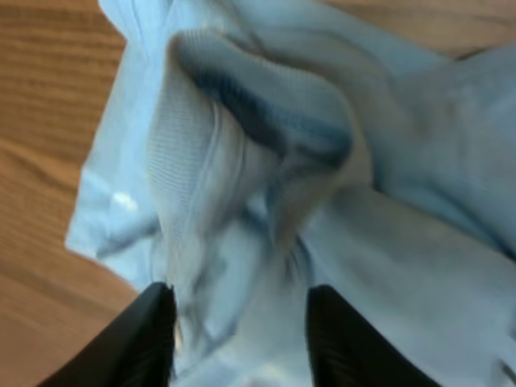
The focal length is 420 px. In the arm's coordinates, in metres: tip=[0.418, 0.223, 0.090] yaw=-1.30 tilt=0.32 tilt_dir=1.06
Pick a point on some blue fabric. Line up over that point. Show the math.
Blue fabric: pixel (317, 155)
Going straight down, the gripper lands at: (282, 205)
Offset right in the image ~ 0.012 m
Offset up in the image ~ 0.018 m
Image right, in the arm's axes = (cos(yaw), sin(yaw)) = (cos(-1.30), sin(-1.30)) = (0.267, -0.964)
Image up, in the arm's axes = (-sin(yaw), cos(yaw)) = (0.964, 0.267)
Move = offset right * image right + offset up * image up = 0.012 * (0.267, -0.964) + 0.018 * (0.964, 0.267) = (0.021, -0.007) m
Goal = tip + move = (0.418, 0.223) + (0.021, -0.007) = (0.439, 0.216) m
Distance to move = sqrt(0.021**2 + (-0.007)**2) = 0.022 m
Lined up before the move (within 0.02 m)? 0.022 >= 0.02, so no
